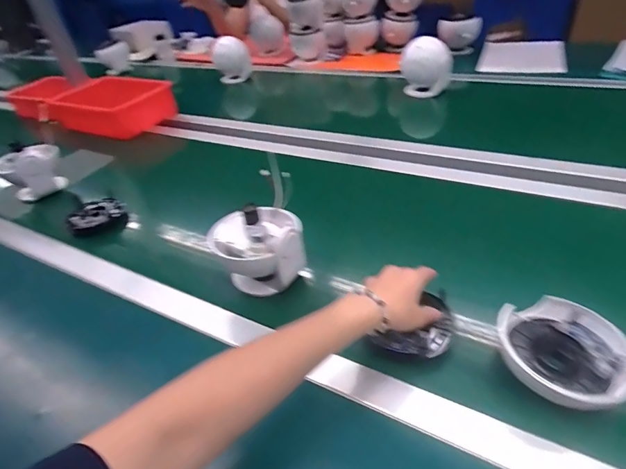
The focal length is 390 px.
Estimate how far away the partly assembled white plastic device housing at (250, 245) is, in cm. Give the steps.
Endpoints: (208, 245), (304, 245)
Real size ~ 13.2 cm
Size in pixels = 304 - 208 = 96 px
Depth = focal length * real size / size in pixels = 390 * 13.2 / 96 = 53.6 cm
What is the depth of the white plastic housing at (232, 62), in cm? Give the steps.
Endpoints: (231, 36), (231, 83)
Real size ~ 15.7 cm
Size in pixels = 83 - 36 = 47 px
Depth = focal length * real size / size in pixels = 390 * 15.7 / 47 = 130.3 cm
